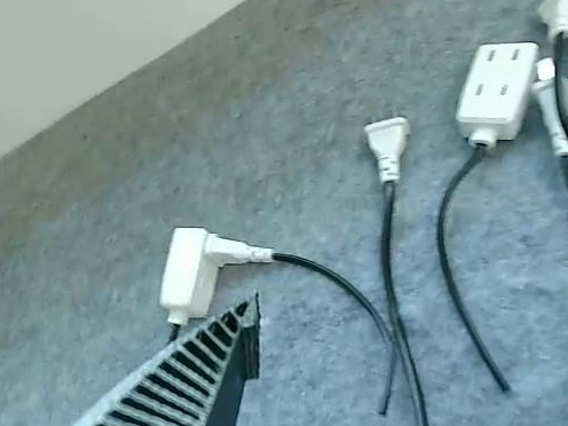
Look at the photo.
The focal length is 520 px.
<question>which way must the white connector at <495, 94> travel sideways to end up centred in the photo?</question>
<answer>left</answer>
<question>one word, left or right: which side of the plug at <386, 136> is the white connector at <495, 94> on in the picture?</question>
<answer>right</answer>
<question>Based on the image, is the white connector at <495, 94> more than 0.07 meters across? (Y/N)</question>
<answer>N</answer>
